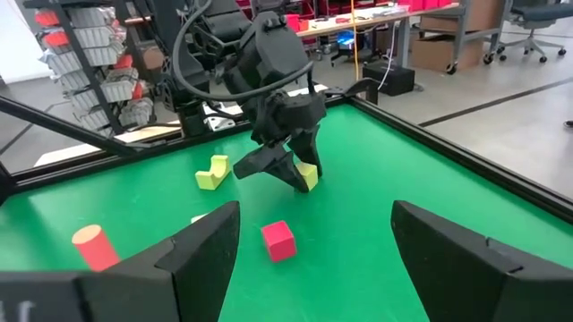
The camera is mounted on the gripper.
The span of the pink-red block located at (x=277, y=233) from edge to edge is 3.1 centimeters.
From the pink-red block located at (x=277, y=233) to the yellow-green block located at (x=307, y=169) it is 13.4 centimeters.
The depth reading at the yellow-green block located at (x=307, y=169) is 43.2 centimeters.
